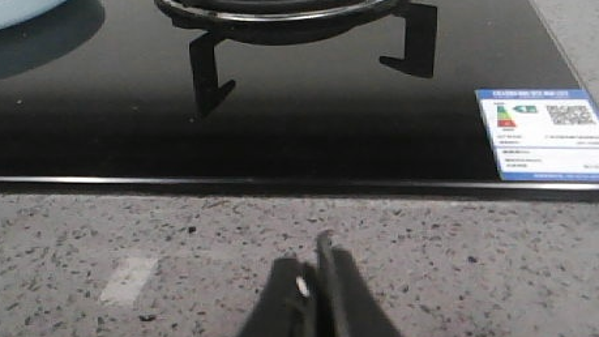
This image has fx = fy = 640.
<question>Is the label near 556,136 within 5 cm of the gripper's line of approach?
a) Yes
b) No</question>
<answer>b) No</answer>
<question>From the fingertips, how far forward (along the gripper axis) is the label near 556,136?
a) 3.6 cm
b) 6.8 cm
c) 13.1 cm</question>
<answer>c) 13.1 cm</answer>
